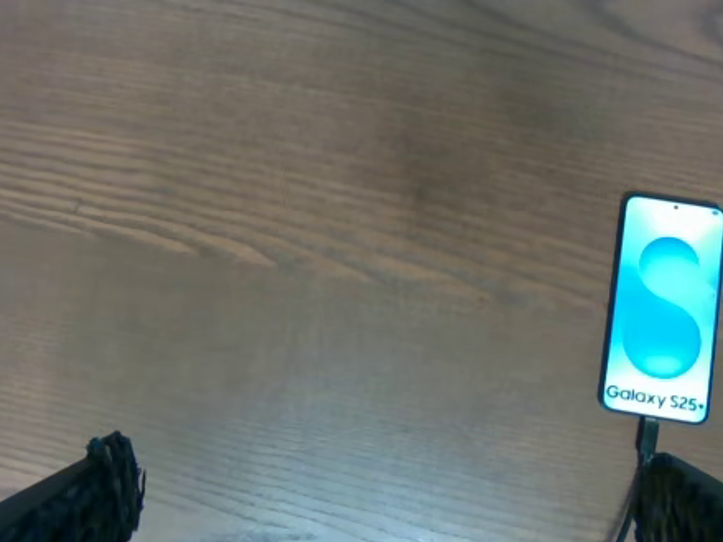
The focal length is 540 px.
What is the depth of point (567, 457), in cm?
37.5
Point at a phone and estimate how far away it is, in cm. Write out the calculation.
Position in the image: (667, 277)
Edges: (652, 415), (674, 197)
Span in pixels = √((674 − 652)² + (415 − 197)²) = 219 px
Actual span ≈ 15.7 cm
Depth = focal length × actual span ÷ span in pixels = 540 × 15.7 ÷ 219 = 38.7 cm
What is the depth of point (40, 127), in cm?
40.8
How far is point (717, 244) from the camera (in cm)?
38.1
